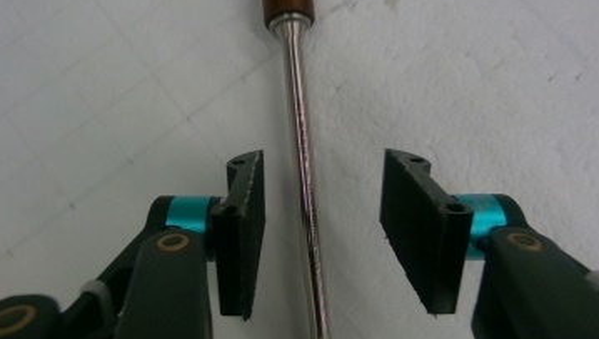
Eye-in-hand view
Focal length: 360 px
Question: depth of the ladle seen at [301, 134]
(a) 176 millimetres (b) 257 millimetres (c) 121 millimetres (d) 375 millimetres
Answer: c

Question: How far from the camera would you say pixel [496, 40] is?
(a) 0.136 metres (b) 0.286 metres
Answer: a

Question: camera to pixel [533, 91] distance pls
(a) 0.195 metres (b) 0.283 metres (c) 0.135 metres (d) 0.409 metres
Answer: c

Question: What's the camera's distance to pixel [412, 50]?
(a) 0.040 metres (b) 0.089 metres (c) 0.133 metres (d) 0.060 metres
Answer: c

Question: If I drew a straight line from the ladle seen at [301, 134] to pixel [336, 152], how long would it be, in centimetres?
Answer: 1.4 centimetres

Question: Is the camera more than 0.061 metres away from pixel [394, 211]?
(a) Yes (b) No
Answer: a

